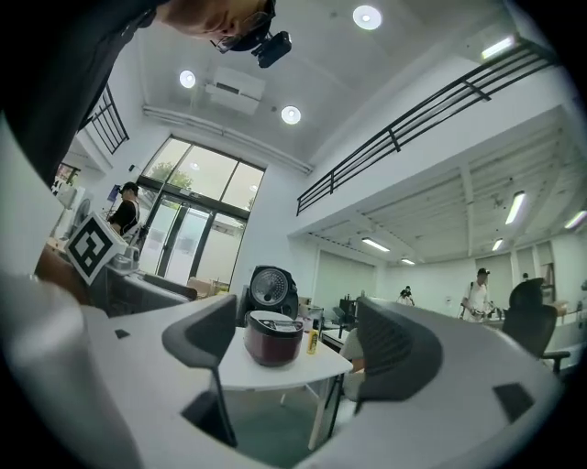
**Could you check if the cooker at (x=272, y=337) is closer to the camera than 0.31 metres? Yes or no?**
no

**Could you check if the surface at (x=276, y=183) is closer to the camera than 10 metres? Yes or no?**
yes

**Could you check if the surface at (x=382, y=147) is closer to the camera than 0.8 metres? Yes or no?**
no

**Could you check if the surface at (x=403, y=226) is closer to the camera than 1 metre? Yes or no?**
no

